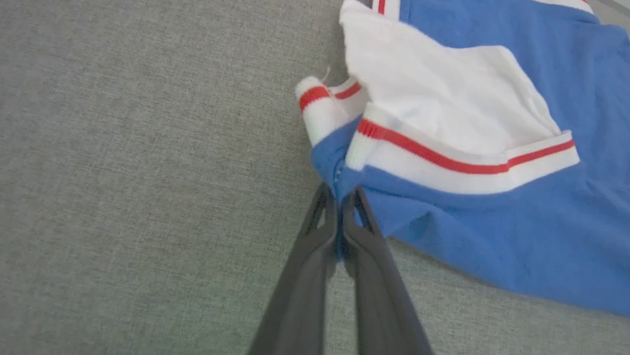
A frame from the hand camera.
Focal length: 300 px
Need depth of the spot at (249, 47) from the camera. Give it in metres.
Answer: around 0.165 m
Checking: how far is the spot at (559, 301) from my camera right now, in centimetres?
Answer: around 15.9 cm
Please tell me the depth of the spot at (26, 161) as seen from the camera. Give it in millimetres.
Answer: around 132 mm
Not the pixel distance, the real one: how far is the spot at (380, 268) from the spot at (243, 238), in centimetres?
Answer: around 8.5 cm
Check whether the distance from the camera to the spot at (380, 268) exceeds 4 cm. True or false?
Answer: true
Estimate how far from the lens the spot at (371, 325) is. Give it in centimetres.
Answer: around 6.1 cm
